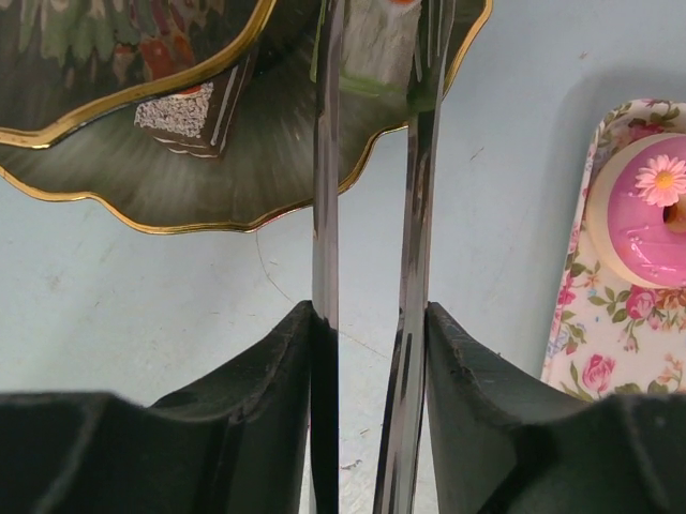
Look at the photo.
<question>Which way must the camera pan, right or left, for the flowered tray at 642,339 to arrive at the middle of the frame?
[A] left [B] right</question>
<answer>B</answer>
<question>Which way, left or right, is the correct direction to pan the camera to centre the flowered tray at 642,339?
[A] right [B] left</question>
<answer>A</answer>
<question>If you faced the camera, which of your ears, left or right, would be farther from the pink doughnut?
[A] right [B] left</question>
<answer>A</answer>
<question>From the middle of the image, which direction, left or right, should a sideways sweep go so that it reaches the border having never met the pink doughnut?
[A] right [B] left</question>
<answer>B</answer>
